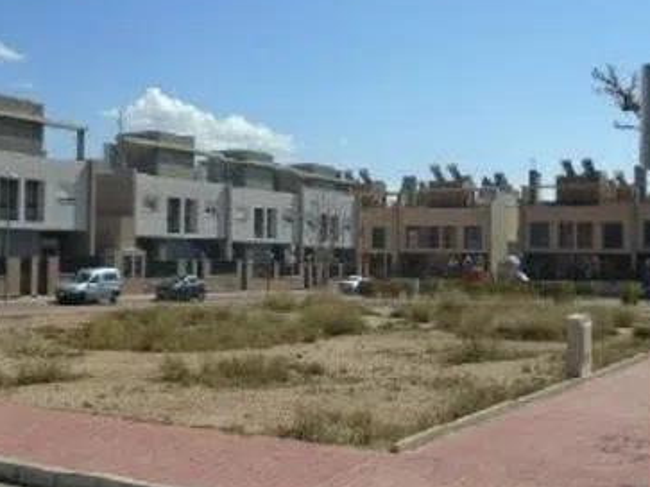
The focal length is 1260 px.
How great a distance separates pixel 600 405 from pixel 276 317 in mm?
22722

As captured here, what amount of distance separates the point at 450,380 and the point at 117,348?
10225mm

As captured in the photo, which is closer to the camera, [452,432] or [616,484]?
[616,484]

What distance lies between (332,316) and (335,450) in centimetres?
2404

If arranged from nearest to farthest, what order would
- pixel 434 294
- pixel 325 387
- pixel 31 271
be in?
pixel 325 387 → pixel 434 294 → pixel 31 271

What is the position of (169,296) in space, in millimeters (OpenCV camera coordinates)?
(-8500, 2880, 68991)

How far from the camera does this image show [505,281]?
2742 inches

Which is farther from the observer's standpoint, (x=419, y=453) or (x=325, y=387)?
(x=325, y=387)

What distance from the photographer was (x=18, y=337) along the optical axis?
104 ft

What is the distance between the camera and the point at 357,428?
13.4 metres

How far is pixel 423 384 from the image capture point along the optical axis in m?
19.7

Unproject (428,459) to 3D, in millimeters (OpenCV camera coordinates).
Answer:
(951, 1975, 11623)

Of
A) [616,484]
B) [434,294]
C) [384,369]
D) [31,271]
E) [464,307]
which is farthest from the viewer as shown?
[31,271]

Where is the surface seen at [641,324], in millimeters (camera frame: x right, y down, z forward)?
(9863, 2534, 39362)

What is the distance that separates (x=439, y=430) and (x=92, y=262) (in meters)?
68.0

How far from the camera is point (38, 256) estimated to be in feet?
245

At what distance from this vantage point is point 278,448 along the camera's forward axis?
12.2m

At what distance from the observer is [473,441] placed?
42.1 ft

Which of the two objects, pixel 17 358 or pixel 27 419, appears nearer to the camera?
pixel 27 419

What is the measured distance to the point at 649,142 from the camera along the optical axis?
27.3ft

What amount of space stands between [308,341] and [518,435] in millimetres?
17627

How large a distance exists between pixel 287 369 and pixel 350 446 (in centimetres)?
893

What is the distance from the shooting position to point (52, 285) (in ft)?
241
